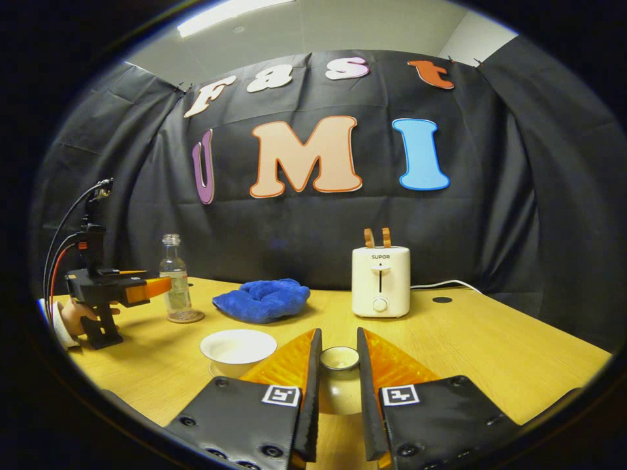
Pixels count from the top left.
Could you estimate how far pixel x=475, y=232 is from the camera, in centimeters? 53.0 centimeters or so.
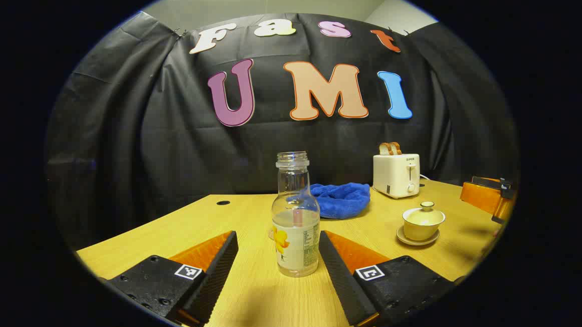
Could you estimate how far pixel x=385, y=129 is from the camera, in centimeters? 63.7 centimeters or so.
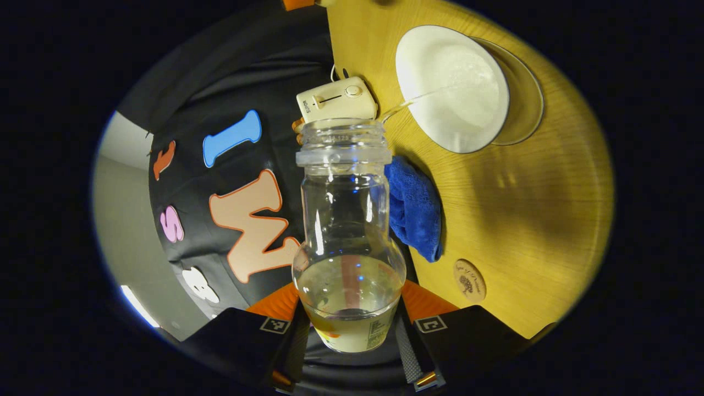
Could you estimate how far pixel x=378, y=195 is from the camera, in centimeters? 8.0 centimeters or so.
